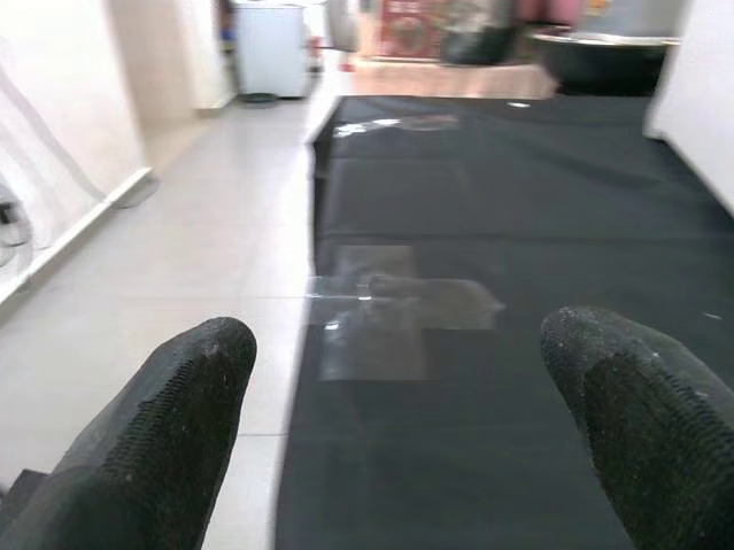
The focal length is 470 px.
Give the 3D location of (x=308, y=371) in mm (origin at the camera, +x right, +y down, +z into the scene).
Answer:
(-34, 57, 275)

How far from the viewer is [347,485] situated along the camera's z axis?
0.695ft

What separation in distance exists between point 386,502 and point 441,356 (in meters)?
0.102

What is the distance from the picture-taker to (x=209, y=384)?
3.13 inches

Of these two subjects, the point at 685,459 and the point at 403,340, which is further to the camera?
the point at 403,340

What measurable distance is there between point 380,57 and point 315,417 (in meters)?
1.252

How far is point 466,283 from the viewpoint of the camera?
355mm

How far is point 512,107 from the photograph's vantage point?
2.740 feet

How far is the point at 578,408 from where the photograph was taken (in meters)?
0.086

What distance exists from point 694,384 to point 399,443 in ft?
0.593

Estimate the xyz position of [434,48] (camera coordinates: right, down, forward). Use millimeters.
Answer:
(185, -618, 1272)

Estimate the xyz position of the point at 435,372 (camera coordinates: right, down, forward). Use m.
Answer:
(0.040, 0.057, 0.273)

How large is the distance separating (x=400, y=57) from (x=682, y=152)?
0.898 m

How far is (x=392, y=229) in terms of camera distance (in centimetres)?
42.8

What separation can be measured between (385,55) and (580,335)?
1356mm

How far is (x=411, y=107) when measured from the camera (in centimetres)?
81.4

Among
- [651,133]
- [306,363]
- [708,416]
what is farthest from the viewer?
[651,133]

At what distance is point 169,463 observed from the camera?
0.215ft

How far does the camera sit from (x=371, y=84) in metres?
1.309

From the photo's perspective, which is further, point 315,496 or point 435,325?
point 435,325

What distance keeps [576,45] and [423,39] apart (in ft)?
1.475

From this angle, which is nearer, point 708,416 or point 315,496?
point 708,416

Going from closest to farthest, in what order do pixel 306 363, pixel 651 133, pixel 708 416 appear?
pixel 708 416 < pixel 306 363 < pixel 651 133
